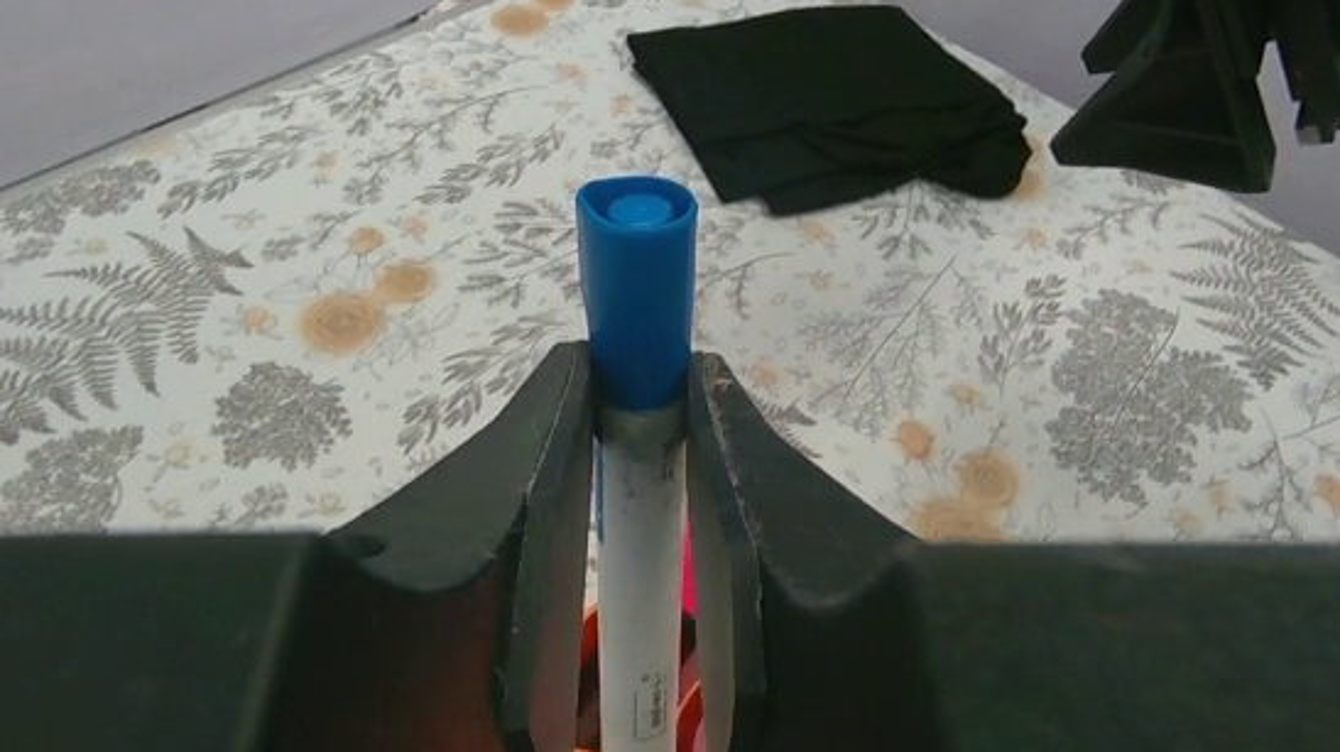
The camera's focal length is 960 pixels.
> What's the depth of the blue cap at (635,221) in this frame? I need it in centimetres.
approximately 13.4 cm
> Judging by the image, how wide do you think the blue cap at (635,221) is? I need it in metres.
approximately 0.015 m
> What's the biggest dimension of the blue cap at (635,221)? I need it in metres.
approximately 0.034 m
